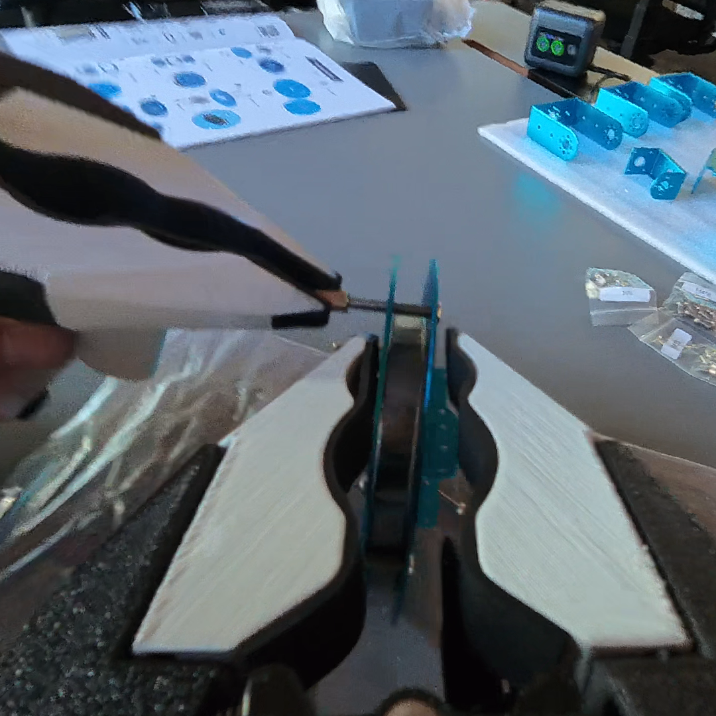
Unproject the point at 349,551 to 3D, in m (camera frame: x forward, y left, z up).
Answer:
(0.073, 0.001, -0.027)

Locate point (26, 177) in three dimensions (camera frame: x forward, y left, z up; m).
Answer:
(0.154, 0.084, 0.046)

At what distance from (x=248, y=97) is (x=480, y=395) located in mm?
513

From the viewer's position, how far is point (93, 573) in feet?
0.244

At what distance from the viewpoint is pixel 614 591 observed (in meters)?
0.063

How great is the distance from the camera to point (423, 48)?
66.9 cm

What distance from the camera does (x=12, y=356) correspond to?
0.168 metres

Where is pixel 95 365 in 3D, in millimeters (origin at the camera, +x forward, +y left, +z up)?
(175, 78, -3)

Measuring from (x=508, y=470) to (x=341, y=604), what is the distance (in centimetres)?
3.4

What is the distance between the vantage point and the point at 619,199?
0.415 metres

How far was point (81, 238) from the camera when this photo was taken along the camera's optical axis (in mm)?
136

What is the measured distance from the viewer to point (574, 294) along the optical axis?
334mm

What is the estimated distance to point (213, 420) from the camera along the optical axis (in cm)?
26.4

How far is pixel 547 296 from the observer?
0.332 metres
